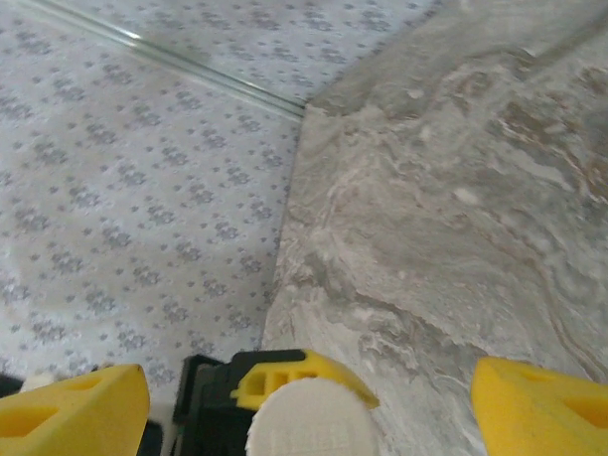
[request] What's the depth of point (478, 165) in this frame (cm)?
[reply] Roughly 38.6 cm.
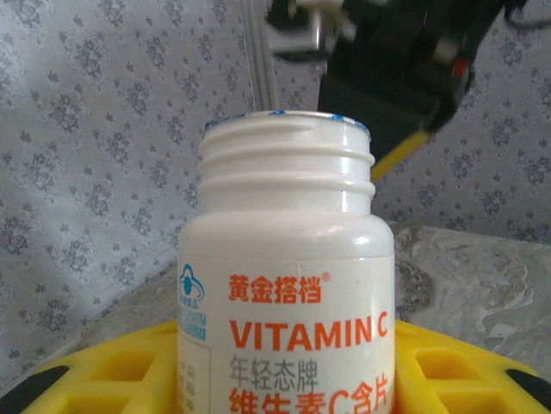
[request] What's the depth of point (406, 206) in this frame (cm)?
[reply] Roughly 71.5 cm.
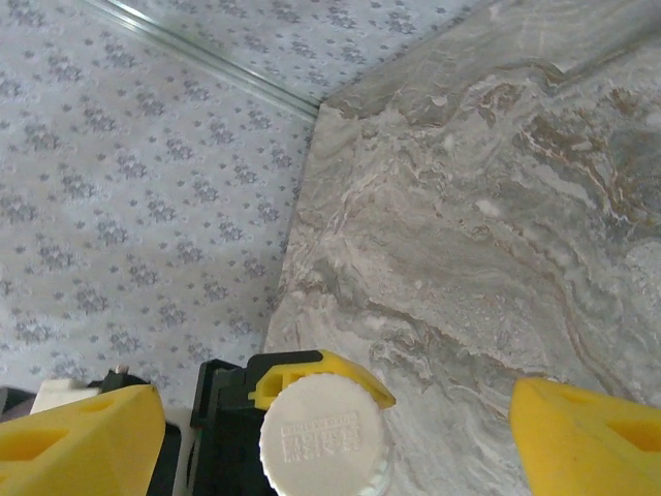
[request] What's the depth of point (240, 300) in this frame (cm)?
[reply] Roughly 78.5 cm.
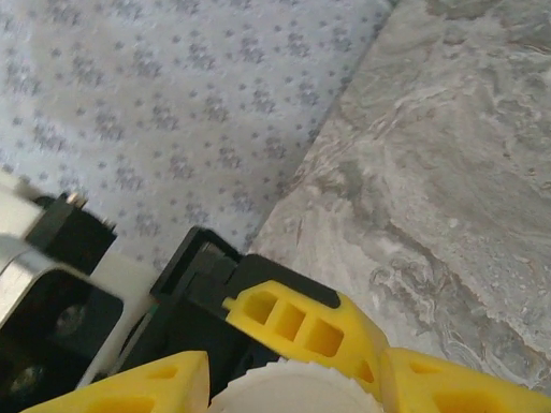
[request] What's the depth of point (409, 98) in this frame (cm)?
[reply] Roughly 56.7 cm.
